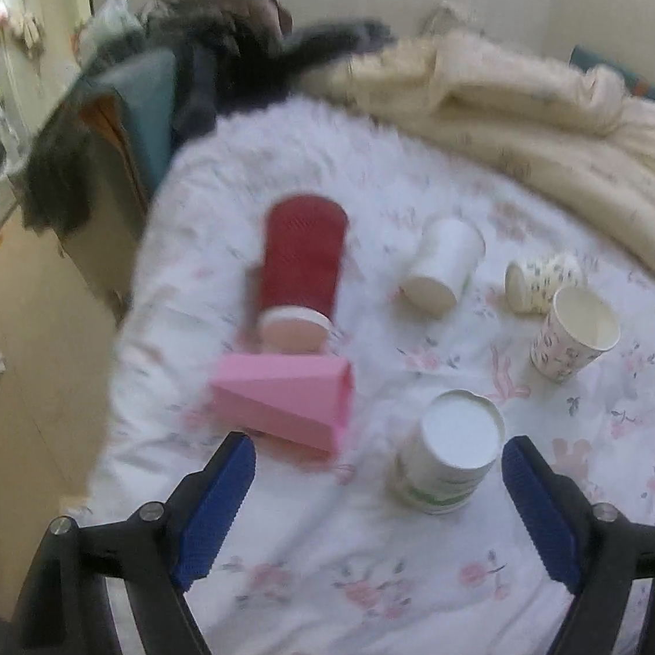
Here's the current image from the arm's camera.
Q: If this photo were rotated 90 degrees clockwise, would the red cup @ column 303, row 273 be above or below the white cup @ column 442, row 270?
A: above
Q: Knock the red cup @ column 303, row 273 into the floral cup @ column 576, row 334: which way does the floral cup @ column 576, row 334 go on camera, right or left?
A: right
Q: Sliding the small patterned cup @ column 541, row 281 straight sideways out of the frame, which way is the longer trip, right or left?
A: left
Q: Moving from the pink angular cup @ column 288, row 406 to the small patterned cup @ column 541, row 281, does the horizontal pixel coordinate increase?
A: yes
Q: Scanning the photo from the right edge inward, does the pink angular cup @ column 288, row 406 show up earlier than the floral cup @ column 576, row 334?
A: no
